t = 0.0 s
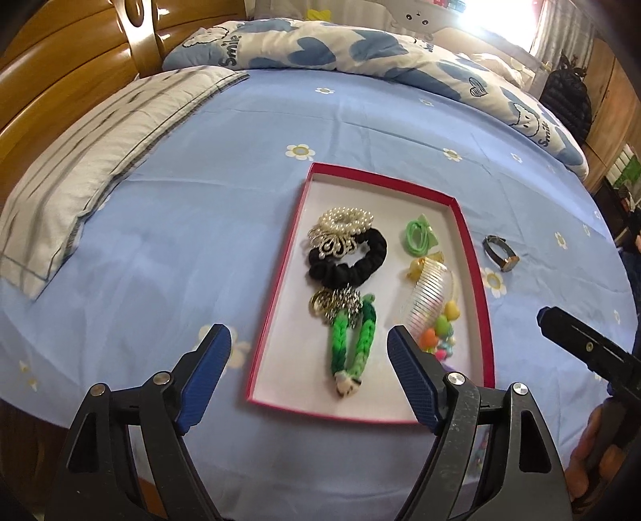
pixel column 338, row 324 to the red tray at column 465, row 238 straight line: 20.2 centimeters
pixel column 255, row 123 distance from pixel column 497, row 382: 53.8 centimeters
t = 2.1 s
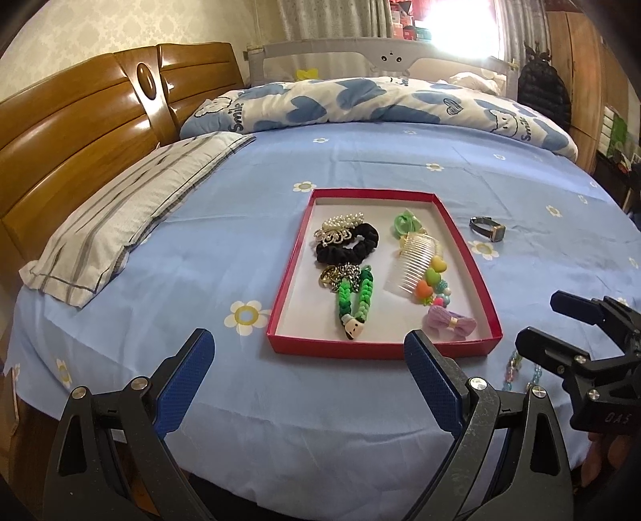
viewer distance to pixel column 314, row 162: 55.8 centimeters
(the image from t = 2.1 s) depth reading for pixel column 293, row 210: 40.1 centimeters
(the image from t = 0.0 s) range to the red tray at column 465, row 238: 26.6 centimeters
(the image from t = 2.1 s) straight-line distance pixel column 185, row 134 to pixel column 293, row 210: 72.6 centimeters
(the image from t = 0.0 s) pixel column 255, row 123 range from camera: 40.3 centimeters
